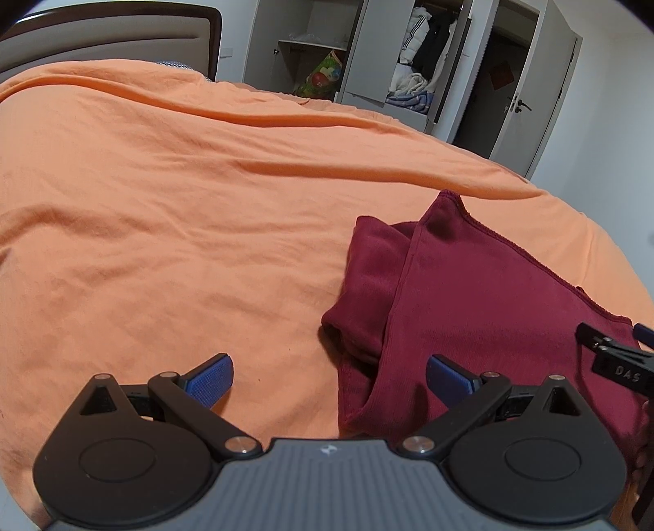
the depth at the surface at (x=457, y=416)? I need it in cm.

About 7.5 centimeters

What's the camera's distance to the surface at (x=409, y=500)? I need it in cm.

About 4.9 centimeters

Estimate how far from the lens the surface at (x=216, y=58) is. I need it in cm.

About 160.0 centimeters

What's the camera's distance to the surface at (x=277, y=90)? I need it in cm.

About 293.1 centimeters

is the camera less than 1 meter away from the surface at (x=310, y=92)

No

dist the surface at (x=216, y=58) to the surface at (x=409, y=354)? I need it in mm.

About 2287 millimeters

